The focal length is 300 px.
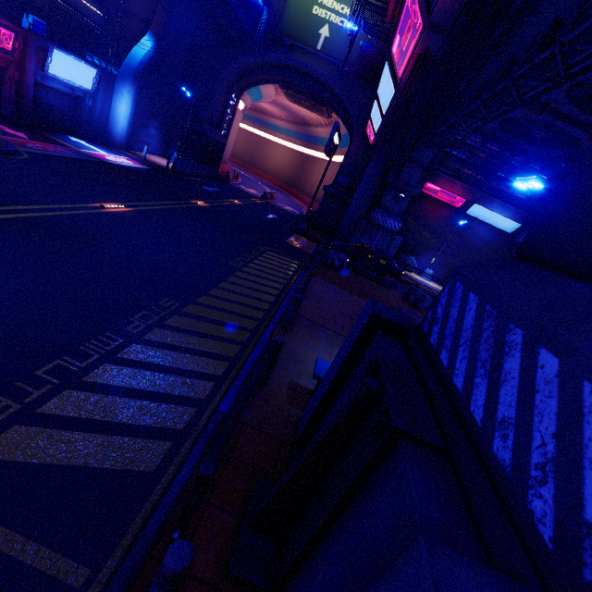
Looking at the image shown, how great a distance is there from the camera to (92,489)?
3.44m

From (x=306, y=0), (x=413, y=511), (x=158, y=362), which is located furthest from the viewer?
(x=306, y=0)

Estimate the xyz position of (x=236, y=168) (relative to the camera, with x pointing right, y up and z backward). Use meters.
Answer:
(-11.75, 25.04, -58.28)

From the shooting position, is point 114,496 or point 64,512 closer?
point 64,512

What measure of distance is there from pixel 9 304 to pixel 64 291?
97 centimetres

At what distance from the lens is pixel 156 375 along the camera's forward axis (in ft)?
17.4

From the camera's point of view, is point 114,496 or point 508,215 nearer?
point 114,496

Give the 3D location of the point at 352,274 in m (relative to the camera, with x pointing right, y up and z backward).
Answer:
(3.44, 1.32, -17.92)

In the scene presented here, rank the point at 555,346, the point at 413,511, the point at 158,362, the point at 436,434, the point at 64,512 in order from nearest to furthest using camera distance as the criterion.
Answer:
the point at 413,511 < the point at 555,346 < the point at 436,434 < the point at 64,512 < the point at 158,362

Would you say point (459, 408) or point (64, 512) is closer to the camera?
point (459, 408)

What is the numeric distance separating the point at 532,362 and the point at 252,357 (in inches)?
210

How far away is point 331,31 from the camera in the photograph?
925 inches

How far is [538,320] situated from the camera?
208 centimetres

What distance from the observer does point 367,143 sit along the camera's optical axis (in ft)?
85.7

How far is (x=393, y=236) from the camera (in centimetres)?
2564

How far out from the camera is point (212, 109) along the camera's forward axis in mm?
27594

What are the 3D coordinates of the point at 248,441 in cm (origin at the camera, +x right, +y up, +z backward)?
(-74, -228, -463)

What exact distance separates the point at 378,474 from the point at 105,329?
562cm

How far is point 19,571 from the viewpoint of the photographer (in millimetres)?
2686

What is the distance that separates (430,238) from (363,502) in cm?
3011

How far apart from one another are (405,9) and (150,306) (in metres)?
11.1

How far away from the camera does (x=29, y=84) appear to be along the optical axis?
17.1 meters

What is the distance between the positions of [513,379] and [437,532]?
113cm
